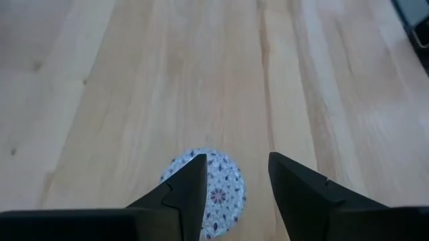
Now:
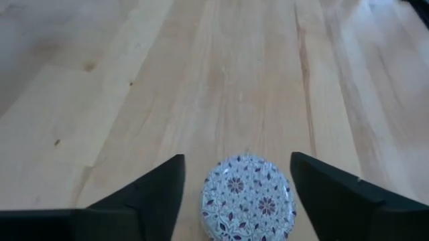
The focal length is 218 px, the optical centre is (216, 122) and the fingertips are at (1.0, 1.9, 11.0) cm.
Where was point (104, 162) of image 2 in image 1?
[66, 166]
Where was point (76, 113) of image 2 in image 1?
[29, 118]
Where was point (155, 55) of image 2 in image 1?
[108, 48]
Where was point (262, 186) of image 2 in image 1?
[214, 178]
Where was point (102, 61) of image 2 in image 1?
[49, 60]
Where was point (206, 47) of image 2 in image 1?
[162, 33]
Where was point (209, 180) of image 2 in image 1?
[163, 178]
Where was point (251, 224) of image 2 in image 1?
[205, 214]
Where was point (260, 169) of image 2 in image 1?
[212, 162]
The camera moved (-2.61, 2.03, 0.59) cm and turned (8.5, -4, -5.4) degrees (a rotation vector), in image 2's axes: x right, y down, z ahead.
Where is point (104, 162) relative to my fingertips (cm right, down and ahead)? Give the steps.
Same point in image 1: (66, 166)
Lens distortion: small, but the shift is too small to rely on once the turn is undone
Depth: about 17.8 cm
Right of the camera = (x - centre x) * depth / focal length = (104 - 216) * 17.8 / 218 = -9.1 cm
Down from the camera = (y - centre y) * depth / focal length = (162 - 122) * 17.8 / 218 = 3.3 cm
From the fingertips = (right, down, depth) - fingertips = (-9.1, 3.3, 17.8) - (1.0, 1.9, 11.0) = (-10.1, 1.4, 6.8) cm
Between the fingers? no
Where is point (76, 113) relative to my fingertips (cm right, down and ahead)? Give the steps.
Same point in image 1: (29, 118)
Lens distortion: small
Without the rotation = (29, 118) rotated by (-8.5, 4, 5.4) degrees = (53, 134)
Shift in x = 53 - 76 = -23 px
Pixels from centre = 53 - 216 = -163 px
Depth = (focal length * move right - pixels from centre * move ahead) / shift = (218 * (-2.61) - (-163) * 0.59) / (-23) = (-568.98 - (-96.17)) / (-23) = -472.81 / (-23) = 20.6 cm
Right of the camera: about -13.4 cm
Down from the camera: about -0.9 cm
From the fingertips = (right, down, depth) - fingertips = (-13.4, -0.9, 20.6) - (1.0, 1.9, 11.0) = (-14.4, -2.8, 9.6) cm
Between the fingers? no
